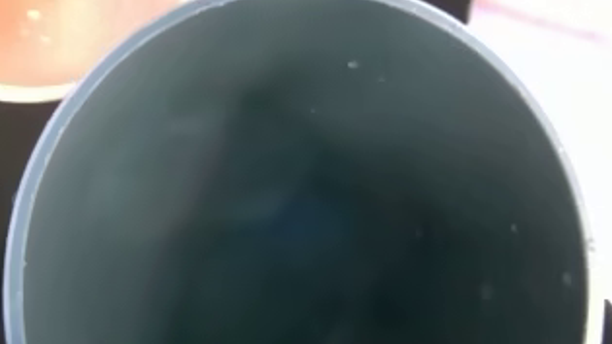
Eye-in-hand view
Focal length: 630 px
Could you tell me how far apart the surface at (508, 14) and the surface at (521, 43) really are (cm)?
2.3 centimetres
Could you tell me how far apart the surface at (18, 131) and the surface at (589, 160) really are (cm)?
39.4 centimetres
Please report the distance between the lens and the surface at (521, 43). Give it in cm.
49.2 centimetres
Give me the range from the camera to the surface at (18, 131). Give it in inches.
9.0 inches
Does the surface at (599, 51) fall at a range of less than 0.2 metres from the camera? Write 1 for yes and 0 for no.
0
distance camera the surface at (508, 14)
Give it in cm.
49.1 centimetres
